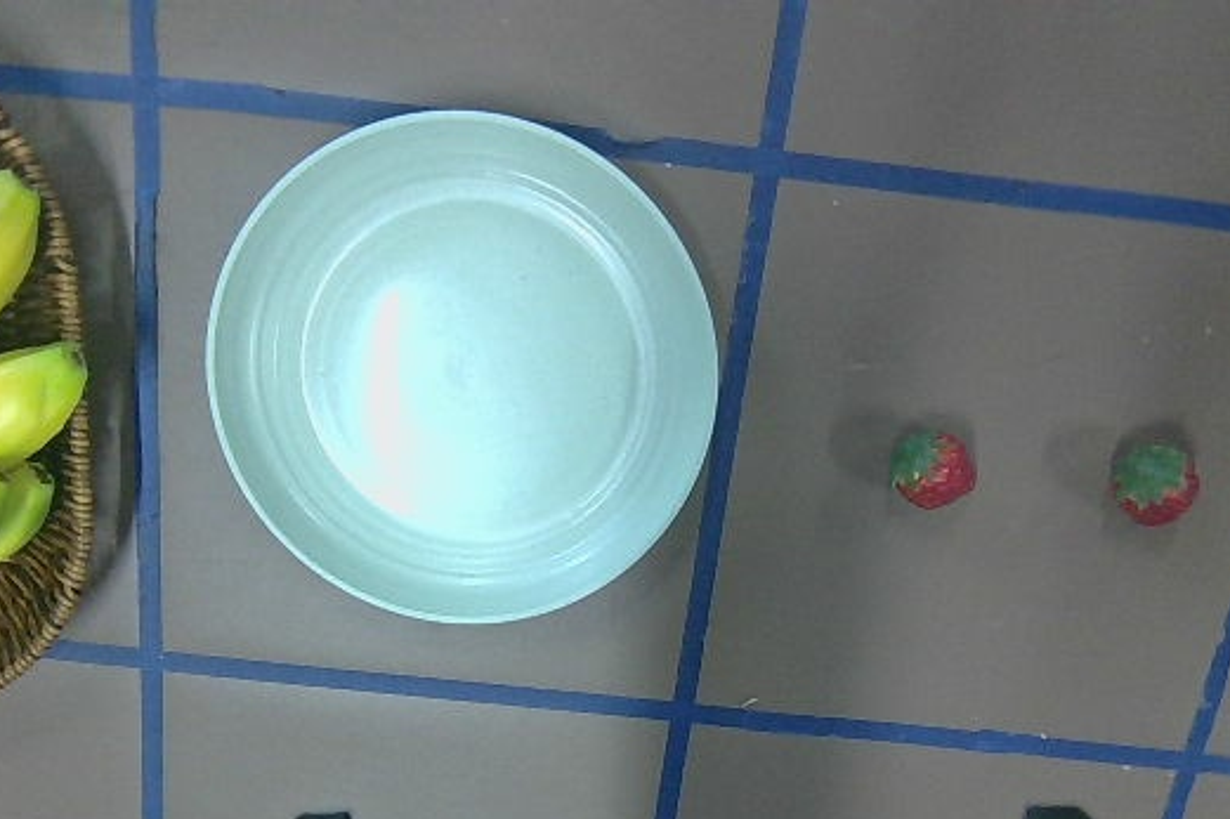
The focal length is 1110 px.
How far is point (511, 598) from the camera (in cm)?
45.9
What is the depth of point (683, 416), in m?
0.44
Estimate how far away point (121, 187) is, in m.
0.42
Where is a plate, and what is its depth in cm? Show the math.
Position in the image: (463, 359)
Opposite edges: (462, 112), (462, 621)
Span in pixels = 621 − 112 = 509 px
Actual span ≈ 19.6 cm
Distance from the camera = focal length × actual span ÷ span in pixels = 1110 × 19.6 ÷ 509 = 42.7 cm
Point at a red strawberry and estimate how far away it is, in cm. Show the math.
Position in the image: (931, 466)
Opposite edges: (891, 469), (973, 469)
Span in pixels = 973 − 891 = 82 px
Actual span ≈ 3.2 cm
Distance from the camera = focal length × actual span ÷ span in pixels = 1110 × 3.2 ÷ 82 = 43.3 cm
